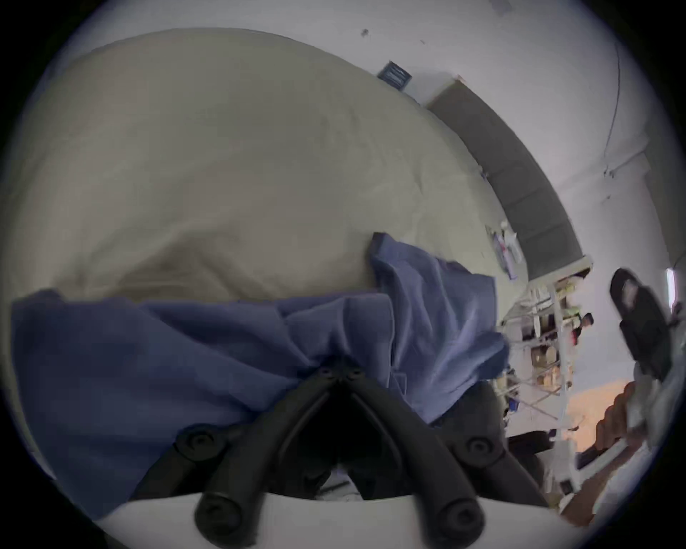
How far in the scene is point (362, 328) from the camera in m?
0.113

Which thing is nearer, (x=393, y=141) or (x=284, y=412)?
(x=284, y=412)

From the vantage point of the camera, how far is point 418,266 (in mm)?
177

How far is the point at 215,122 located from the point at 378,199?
0.175m

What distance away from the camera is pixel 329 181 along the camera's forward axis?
0.547 ft

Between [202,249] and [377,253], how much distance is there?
0.127m

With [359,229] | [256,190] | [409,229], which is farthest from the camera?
[409,229]

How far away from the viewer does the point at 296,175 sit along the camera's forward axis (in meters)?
0.148

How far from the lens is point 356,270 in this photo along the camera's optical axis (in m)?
0.154

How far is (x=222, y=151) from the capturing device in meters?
0.116

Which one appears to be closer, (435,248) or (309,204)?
(309,204)

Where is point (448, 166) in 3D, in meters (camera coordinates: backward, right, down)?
(-0.440, 0.278, -0.287)

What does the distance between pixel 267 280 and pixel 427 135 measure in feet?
2.000

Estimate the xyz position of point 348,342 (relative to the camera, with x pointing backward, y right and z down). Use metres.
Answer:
(-0.109, 0.003, 0.037)

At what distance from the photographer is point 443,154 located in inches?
18.58

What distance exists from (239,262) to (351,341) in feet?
0.253

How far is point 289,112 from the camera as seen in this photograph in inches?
6.78

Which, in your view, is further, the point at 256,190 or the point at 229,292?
the point at 256,190

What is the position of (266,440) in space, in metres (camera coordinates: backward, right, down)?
(-0.047, -0.024, 0.052)

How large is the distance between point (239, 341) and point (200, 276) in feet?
0.136

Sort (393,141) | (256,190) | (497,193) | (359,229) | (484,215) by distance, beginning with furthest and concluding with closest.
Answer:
(497,193) > (484,215) > (393,141) > (359,229) > (256,190)

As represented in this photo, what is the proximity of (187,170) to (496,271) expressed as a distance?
1.838 ft

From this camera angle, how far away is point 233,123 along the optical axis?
128mm
